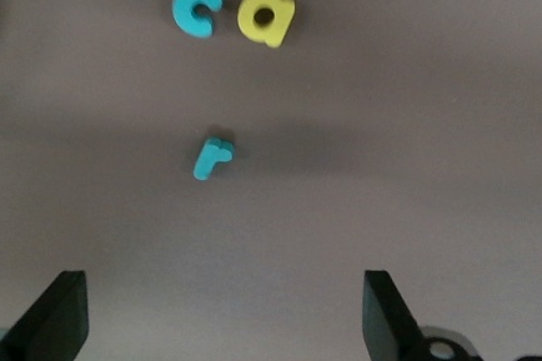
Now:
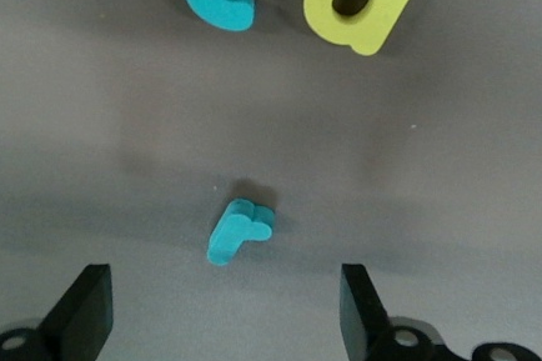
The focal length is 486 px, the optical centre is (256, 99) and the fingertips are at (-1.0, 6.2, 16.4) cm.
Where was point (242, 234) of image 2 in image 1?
[215, 157]
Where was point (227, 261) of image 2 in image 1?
[207, 176]
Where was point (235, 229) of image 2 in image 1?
[210, 154]
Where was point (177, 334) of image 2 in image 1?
[175, 232]
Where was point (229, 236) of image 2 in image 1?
[207, 159]
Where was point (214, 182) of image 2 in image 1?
[195, 127]
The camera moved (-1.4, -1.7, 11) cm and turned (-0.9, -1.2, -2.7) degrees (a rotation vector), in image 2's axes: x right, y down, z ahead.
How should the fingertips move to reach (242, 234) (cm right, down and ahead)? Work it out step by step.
Same point in image 1: (215, 157)
Lens distortion: small
With the camera's turn undone = (215, 157) rotated by (0.9, 1.2, 2.7) degrees = (223, 147)
Shift in y = 147 − 234 = -87 px
Pixels from centre = 147 − 99 = 48 px
Depth = (focal length × move down − pixels from centre × move ahead) / shift = (486 × (-1.7) − 48 × 11) / (-87) = (-826.2 − 528) / (-87) = -1354.2 / (-87) = 15.6 cm
Right of the camera = (x − centre x) × depth / focal length = (242 − 256) × 15.6 / 486 = -0.4 cm
Down from the camera = (y − centre y) × depth / focal length = (234 − 99) × 15.6 / 486 = 4.3 cm
From the fingertips = (right, down, depth) − fingertips = (-0.4, 4.3, 15.6) − (-1.0, 6.2, 16.4) = (0.6, -1.9, -0.8) cm
Is that point where the fingertips would close? no
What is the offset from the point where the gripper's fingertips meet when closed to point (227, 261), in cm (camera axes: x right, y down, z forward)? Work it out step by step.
Same point in image 1: (207, 176)
Lens distortion: small
With the camera's turn undone = (207, 176) rotated by (0.9, 1.2, 2.7) degrees = (214, 166)
Shift in y = 166 − 261 = -95 px
Pixels from centre = 166 − 99 = 67 px
Depth = (focal length × move down − pixels from centre × move ahead) / shift = (486 × (-1.7) − 67 × 11) / (-95) = (-826.2 − 737) / (-95) = -1563.2 / (-95) = 16.5 cm
Right of the camera = (x − centre x) × depth / focal length = (227 − 256) × 16.5 / 486 = -1.0 cm
Down from the camera = (y − centre y) × depth / focal length = (261 − 99) × 16.5 / 486 = 5.5 cm
From the fingertips = (right, down, depth) − fingertips = (-1.0, 5.5, 16.5) − (-1.0, 6.2, 16.4) = (0.0, -0.7, 0.1) cm
Is that point where the fingertips would close? yes
